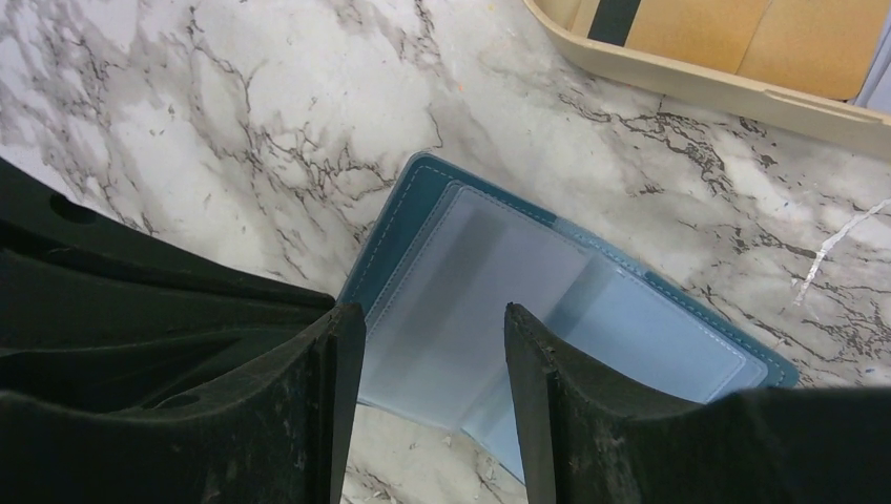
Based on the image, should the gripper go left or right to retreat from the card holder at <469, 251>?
Left.
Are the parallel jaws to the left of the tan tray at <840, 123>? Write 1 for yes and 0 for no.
1
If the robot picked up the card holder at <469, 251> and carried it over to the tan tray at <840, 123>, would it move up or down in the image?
Up.
